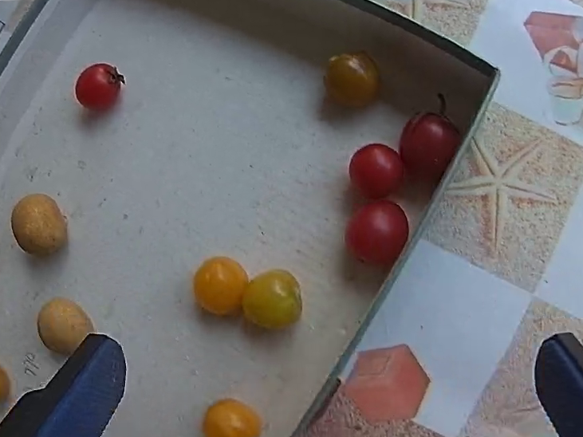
Prompt: Hey, how wide's the brownish tomato in mm? Roughly is fine.
Response: 21

